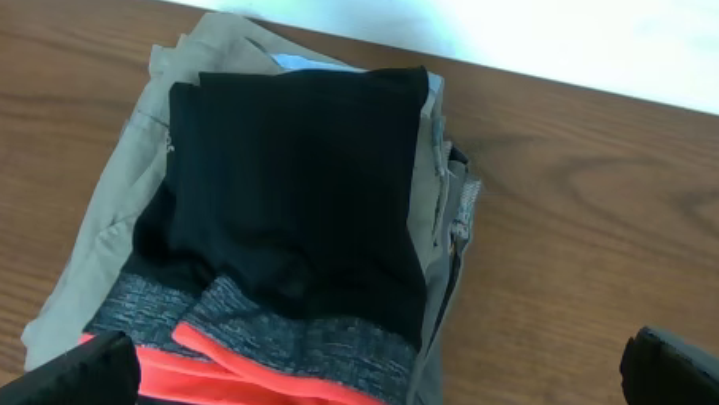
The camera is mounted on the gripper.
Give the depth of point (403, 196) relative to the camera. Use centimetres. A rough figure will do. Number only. 33
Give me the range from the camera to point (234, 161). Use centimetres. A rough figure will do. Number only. 34
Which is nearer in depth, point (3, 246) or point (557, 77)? point (3, 246)
